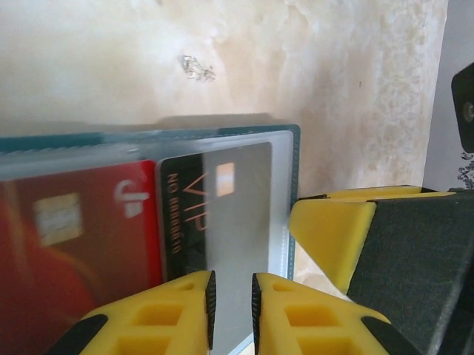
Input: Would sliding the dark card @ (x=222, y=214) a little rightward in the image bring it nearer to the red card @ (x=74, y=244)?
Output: no
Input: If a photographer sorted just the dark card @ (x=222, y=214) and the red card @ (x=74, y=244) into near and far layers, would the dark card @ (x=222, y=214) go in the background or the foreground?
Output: the background
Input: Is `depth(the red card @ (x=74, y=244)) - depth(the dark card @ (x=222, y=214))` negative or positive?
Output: negative
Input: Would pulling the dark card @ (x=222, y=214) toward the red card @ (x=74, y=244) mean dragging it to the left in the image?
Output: yes
